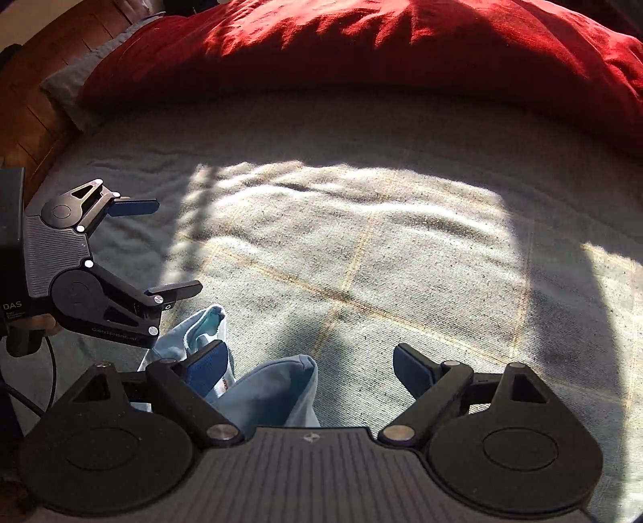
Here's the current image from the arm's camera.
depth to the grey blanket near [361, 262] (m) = 0.274
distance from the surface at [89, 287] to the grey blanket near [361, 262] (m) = 0.231
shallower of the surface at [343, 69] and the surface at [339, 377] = surface at [339, 377]
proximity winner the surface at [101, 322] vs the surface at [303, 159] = surface at [101, 322]
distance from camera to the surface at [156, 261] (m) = 0.355
